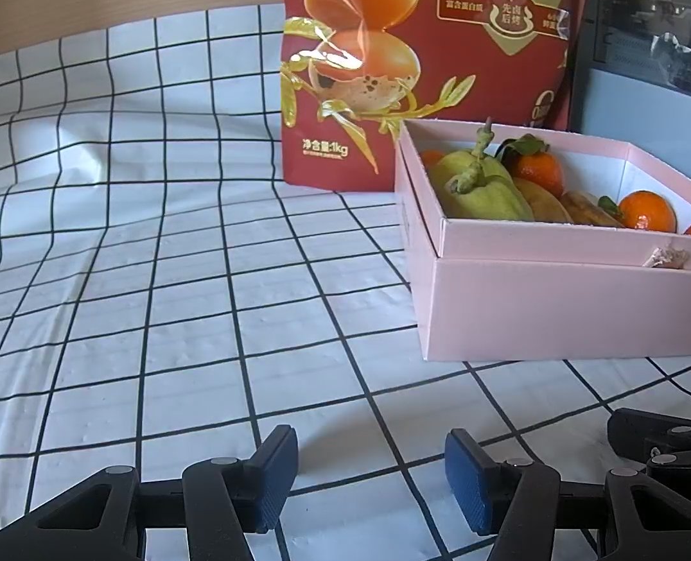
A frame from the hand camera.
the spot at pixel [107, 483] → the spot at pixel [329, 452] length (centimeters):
9.5
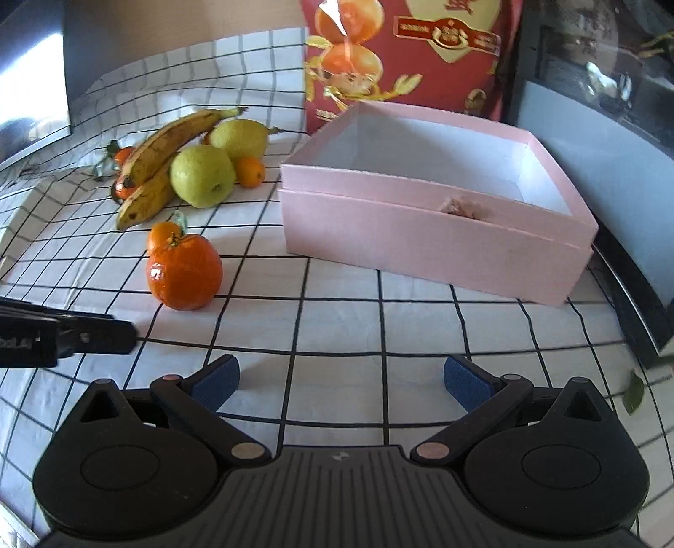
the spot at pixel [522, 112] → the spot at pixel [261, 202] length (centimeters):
32.9
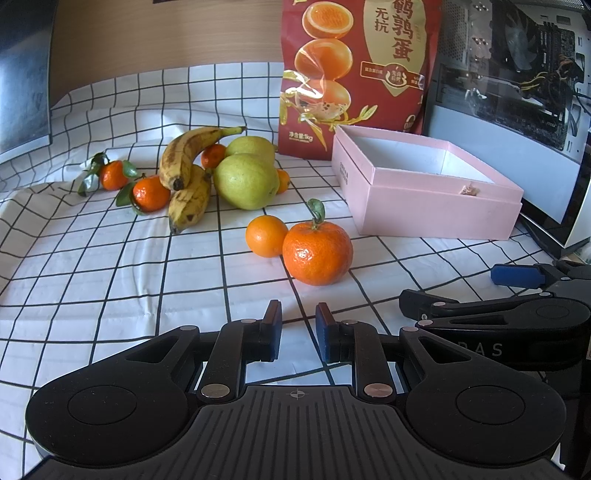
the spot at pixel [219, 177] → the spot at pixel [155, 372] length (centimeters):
22.3
